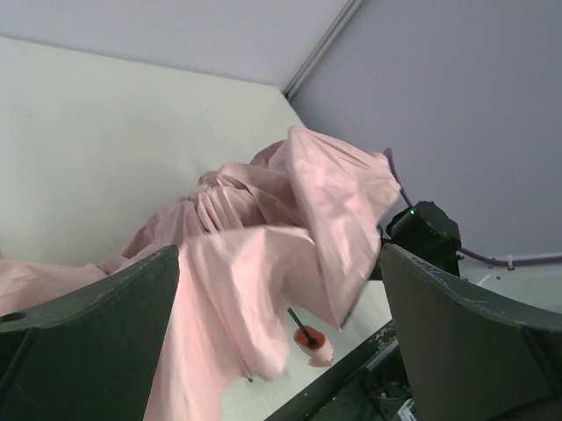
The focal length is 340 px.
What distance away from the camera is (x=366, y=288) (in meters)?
0.699

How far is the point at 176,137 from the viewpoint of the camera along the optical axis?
635 millimetres

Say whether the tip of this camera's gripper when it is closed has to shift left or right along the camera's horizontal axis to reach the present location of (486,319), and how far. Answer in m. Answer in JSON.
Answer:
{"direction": "right", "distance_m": 0.045}

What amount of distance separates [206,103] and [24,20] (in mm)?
330

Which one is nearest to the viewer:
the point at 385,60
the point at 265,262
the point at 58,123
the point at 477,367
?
the point at 477,367

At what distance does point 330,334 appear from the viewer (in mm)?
573

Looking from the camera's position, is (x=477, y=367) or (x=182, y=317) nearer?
(x=477, y=367)

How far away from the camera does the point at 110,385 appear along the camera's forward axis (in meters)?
0.090

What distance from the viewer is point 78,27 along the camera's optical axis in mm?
611

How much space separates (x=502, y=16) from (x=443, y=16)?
120mm

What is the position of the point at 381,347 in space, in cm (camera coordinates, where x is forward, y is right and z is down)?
(62.0, 17.8, 25.6)

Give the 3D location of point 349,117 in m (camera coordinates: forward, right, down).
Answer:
(0.955, 0.181, -0.255)

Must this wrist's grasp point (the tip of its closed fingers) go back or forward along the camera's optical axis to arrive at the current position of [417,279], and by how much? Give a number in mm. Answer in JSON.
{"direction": "back", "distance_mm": 40}

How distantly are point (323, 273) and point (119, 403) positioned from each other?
0.663 ft

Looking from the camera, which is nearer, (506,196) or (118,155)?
(118,155)

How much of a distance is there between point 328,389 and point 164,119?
54.7cm

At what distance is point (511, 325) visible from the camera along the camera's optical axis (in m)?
0.065

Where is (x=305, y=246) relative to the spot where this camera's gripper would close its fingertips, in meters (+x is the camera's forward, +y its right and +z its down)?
(0.135, 0.019, 0.014)

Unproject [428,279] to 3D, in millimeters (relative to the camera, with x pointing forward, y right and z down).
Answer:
(103, 43, 22)

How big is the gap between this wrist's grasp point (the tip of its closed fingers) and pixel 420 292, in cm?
6.2

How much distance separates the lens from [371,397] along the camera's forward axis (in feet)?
1.727

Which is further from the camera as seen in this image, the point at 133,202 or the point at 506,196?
the point at 506,196

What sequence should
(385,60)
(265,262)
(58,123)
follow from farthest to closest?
(385,60)
(58,123)
(265,262)

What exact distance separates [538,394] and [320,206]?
0.807 ft

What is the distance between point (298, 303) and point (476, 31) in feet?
2.403

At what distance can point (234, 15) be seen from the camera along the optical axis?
0.750 meters

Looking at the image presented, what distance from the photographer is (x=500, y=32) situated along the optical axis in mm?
692
